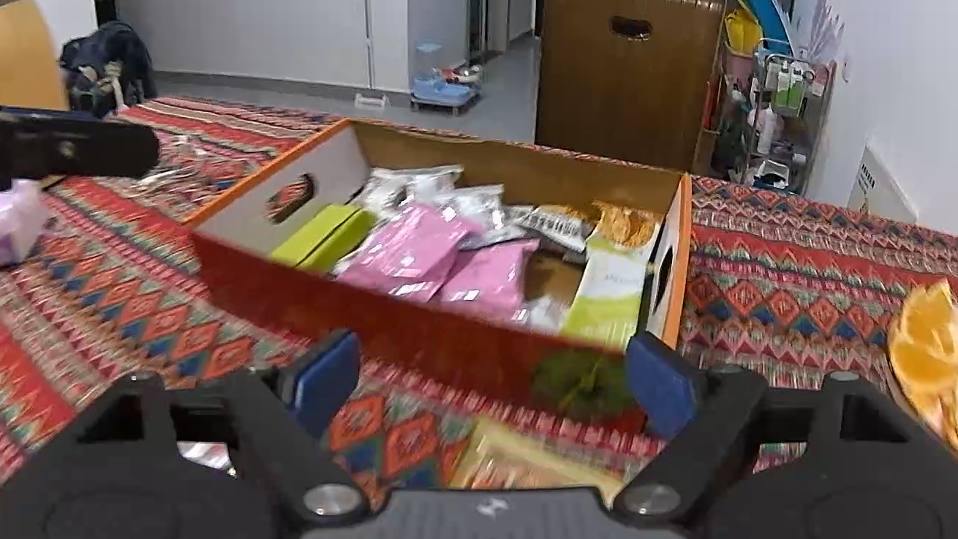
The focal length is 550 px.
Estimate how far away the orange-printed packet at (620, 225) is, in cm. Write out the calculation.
Actual span ≈ 4.9 cm
Endpoints: (597, 220), (654, 234)
Span in pixels = √((654 − 597)² + (234 − 220)²) = 59 px
Distance = focal length × actual span / span in pixels = 550 × 4.9 / 59 = 45.7 cm
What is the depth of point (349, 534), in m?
0.049
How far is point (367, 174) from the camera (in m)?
0.531
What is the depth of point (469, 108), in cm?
295.3
